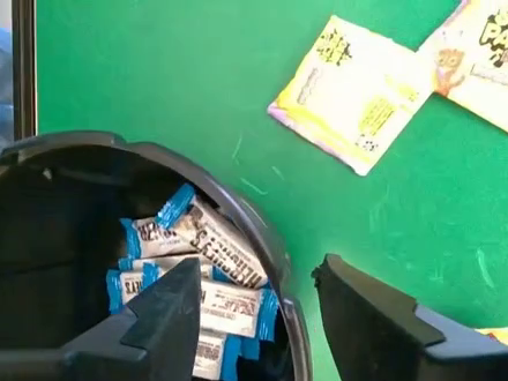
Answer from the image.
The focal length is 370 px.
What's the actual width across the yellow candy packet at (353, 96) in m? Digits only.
0.077
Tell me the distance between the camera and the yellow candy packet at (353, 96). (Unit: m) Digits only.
0.235
